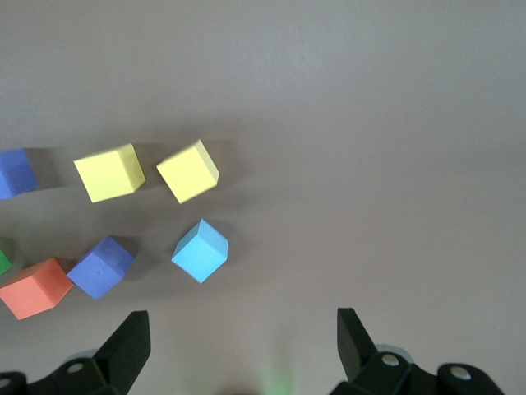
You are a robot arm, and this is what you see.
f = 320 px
How far are you from the light blue block at column 201, row 251? Measure from the fingertips. (in centimetres) Number only. 32.6
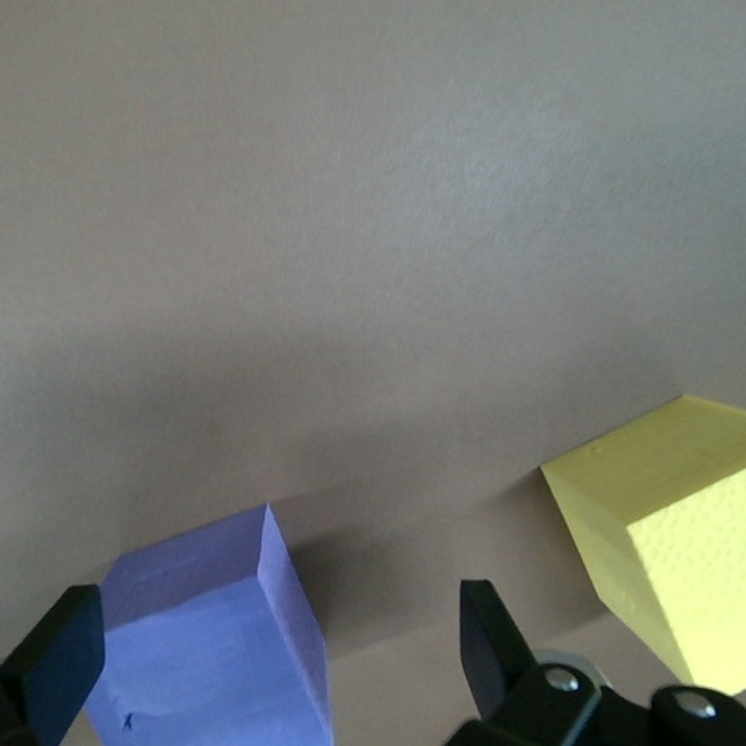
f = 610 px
How far are you from the purple block? Measure from the fingertips. (in centimetres) Number only. 2.5
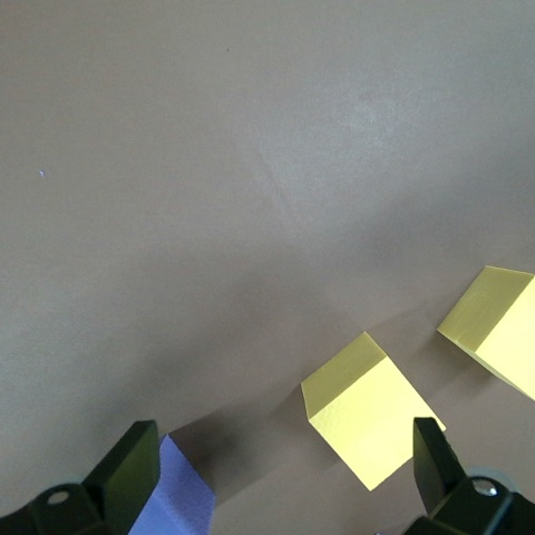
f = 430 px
How far are you from the purple block? Measure from the fingertips. (in centimetres) Number only. 15.2
